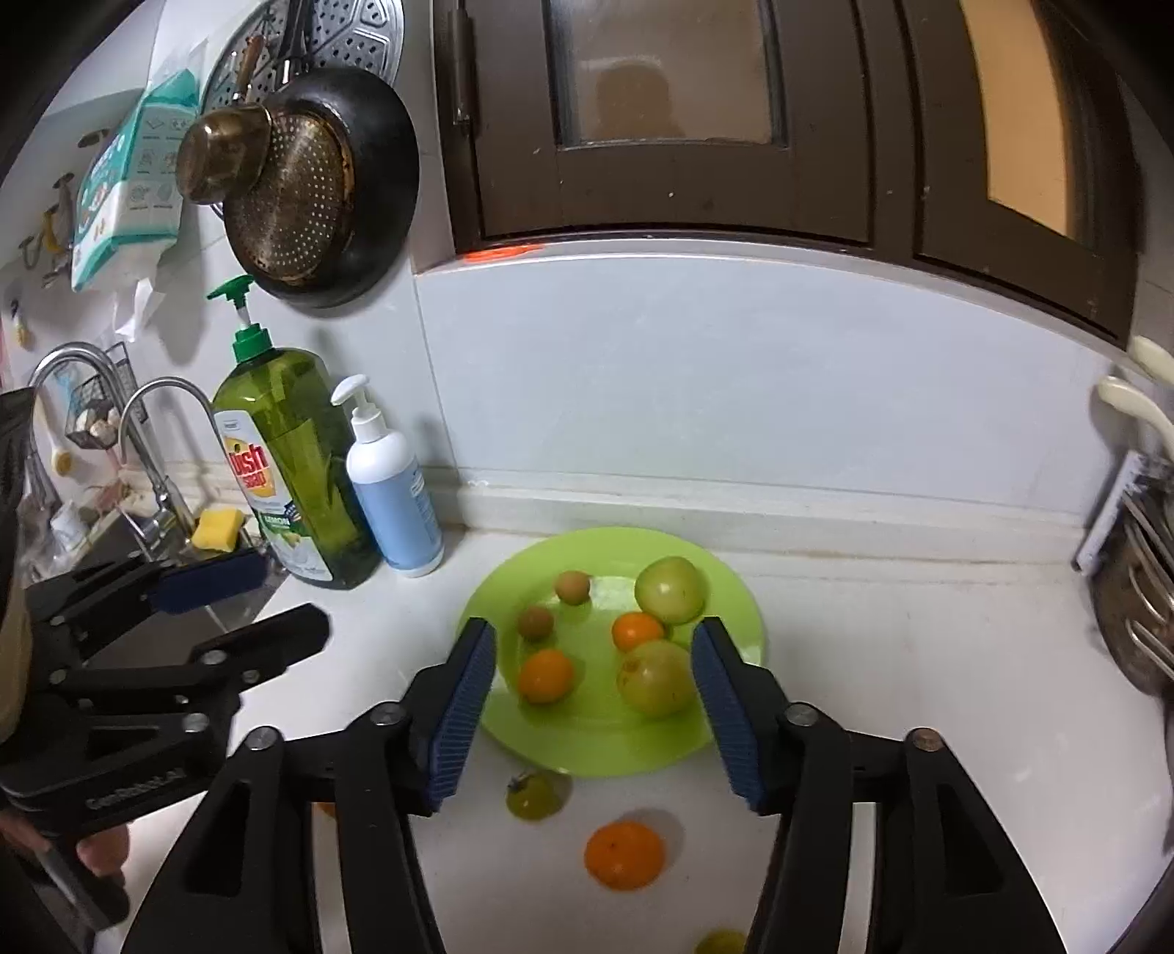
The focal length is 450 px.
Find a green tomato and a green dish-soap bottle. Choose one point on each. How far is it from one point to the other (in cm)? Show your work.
Green tomato: pixel (670, 588), depth: about 30.6 cm
Green dish-soap bottle: pixel (279, 425), depth: about 28.0 cm
Offset in the image plane: about 31.5 cm
Depth offset = 30.6 - 28.0 = 2.6 cm
Distance = sqrt(offset in the image plane^2 + depth offset^2) = sqrt(31.5^2 + 2.6^2) = 31.6 cm
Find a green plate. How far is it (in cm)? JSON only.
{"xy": [588, 733], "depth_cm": 25.8}
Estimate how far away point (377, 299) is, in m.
0.33
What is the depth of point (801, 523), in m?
0.36
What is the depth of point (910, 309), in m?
0.25
